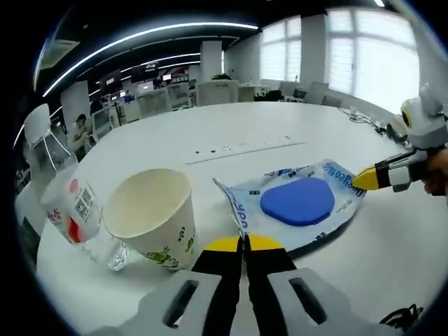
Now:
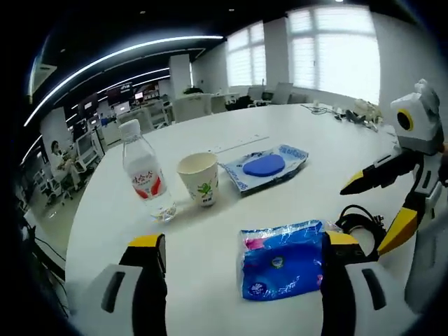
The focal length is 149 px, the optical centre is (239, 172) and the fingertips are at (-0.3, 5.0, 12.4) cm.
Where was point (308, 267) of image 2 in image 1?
out of view
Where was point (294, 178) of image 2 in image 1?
[347, 230]
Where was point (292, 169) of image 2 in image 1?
[348, 218]
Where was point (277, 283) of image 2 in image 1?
out of view
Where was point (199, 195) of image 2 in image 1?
[152, 260]
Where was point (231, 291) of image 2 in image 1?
out of view
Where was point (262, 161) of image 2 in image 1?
[296, 190]
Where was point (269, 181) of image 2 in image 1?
[310, 243]
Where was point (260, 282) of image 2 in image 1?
out of view
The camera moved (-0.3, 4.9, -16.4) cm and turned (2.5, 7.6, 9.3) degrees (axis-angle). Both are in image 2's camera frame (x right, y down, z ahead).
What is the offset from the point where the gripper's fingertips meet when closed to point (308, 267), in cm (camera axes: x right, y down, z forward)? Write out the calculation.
In image 1: out of view, so can't triangulate
Estimated depth ~ 14.7 cm
Right of the camera ~ 8.8 cm
Down from the camera ~ 12.1 cm
Offset = (right, down, depth) - fingertips = (8.8, 12.1, 14.7) - (-0.3, 5.0, 12.4) = (9.1, 7.1, 2.3) cm
Between the fingers? no
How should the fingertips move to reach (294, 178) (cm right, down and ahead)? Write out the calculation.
In image 1: (347, 230)
Lens distortion: too large to triangulate
Estimated depth ~ 31.9 cm
Right of the camera ~ 12.4 cm
Down from the camera ~ 1.2 cm
Offset = (right, down, depth) - fingertips = (12.4, 1.2, 31.9) - (-0.3, 5.0, 12.4) = (12.7, -3.8, 19.5) cm
Between the fingers? no
